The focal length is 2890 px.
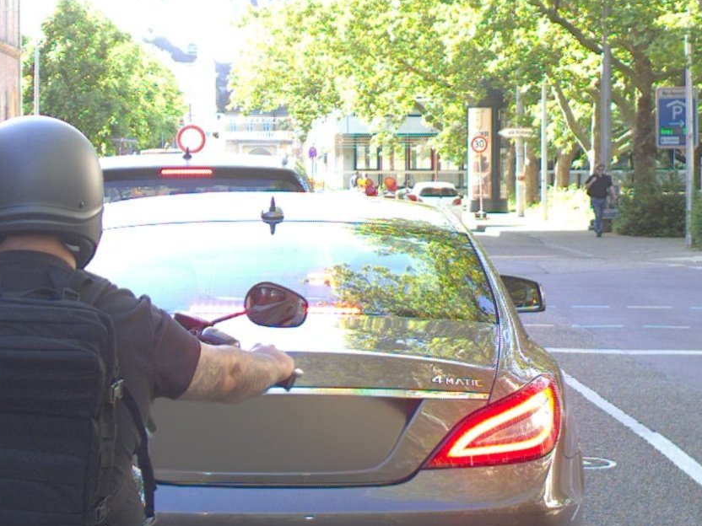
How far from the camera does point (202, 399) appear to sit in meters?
5.21

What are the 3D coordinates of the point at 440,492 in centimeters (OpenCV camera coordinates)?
(25, 63, 795)

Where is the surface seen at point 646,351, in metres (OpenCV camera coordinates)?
(2.56, 0.76, 25.11)

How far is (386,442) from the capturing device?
8.02 metres

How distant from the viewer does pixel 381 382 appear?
800 centimetres

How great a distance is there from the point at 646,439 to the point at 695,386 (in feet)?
14.9

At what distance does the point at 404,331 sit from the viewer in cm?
811

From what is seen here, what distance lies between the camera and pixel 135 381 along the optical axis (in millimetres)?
5000

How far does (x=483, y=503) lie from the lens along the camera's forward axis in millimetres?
8005

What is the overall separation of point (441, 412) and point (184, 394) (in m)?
2.84

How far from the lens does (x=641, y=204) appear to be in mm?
73813

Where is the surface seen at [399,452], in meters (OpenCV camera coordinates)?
(0.13, 0.52, 7.96)

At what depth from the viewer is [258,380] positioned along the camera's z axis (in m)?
5.45

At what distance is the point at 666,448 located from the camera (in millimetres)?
15982

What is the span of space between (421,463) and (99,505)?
128 inches
